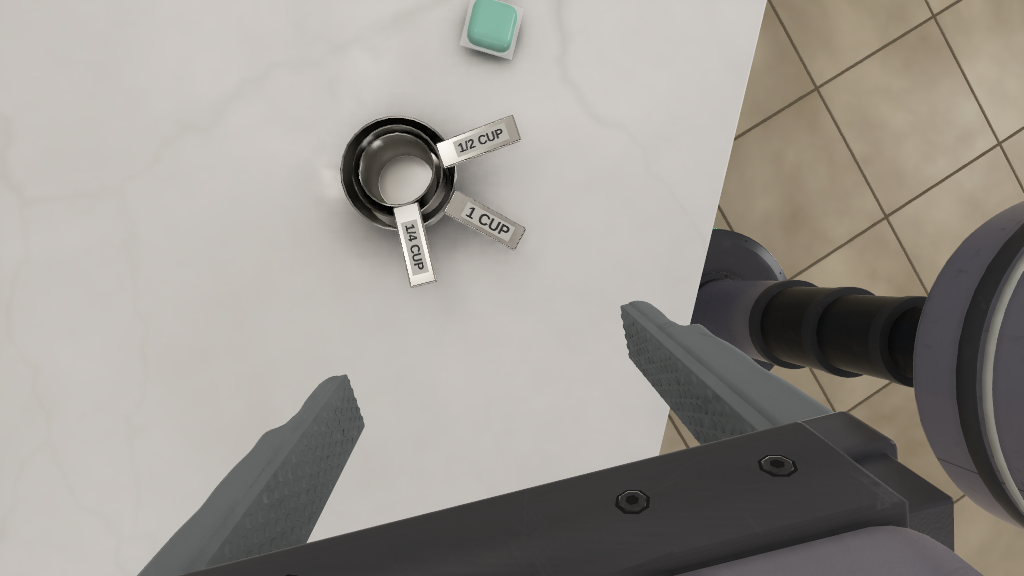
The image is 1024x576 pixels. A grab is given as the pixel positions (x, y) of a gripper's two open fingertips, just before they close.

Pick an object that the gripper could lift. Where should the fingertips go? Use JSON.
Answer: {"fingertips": [[470, 248], [489, 197]]}

